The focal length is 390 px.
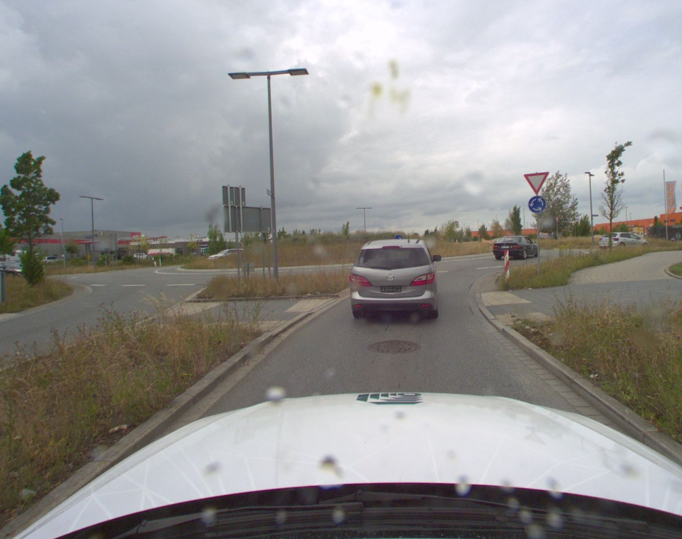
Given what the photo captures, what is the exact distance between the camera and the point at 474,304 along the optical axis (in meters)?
9.05

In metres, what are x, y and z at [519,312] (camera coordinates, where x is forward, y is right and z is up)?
(6.82, 3.23, -0.76)

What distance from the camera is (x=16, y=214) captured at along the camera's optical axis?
19512mm

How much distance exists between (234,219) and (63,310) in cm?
533

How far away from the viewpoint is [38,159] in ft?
63.3

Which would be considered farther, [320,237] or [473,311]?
[320,237]

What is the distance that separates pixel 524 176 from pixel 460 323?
826 centimetres

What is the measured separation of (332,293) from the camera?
446 inches

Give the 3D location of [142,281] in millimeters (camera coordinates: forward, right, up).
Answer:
(21377, -9927, -553)

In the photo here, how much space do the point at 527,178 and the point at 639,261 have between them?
760cm

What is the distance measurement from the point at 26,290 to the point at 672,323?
21.3 metres

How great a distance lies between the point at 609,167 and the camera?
19965mm

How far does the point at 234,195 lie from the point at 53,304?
22.4 ft

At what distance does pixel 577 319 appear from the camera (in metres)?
5.44

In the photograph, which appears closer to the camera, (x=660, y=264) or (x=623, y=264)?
(x=660, y=264)

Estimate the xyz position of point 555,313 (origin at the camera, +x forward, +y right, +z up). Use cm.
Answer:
(577, 332, -68)

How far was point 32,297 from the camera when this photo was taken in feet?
46.5

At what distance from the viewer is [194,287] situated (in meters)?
16.6

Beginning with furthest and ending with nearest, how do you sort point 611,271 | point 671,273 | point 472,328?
point 611,271, point 671,273, point 472,328

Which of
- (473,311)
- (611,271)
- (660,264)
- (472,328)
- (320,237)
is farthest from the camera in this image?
(320,237)

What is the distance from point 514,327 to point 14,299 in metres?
15.2

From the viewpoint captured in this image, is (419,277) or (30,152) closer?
(419,277)

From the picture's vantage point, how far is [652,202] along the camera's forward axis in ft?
37.7
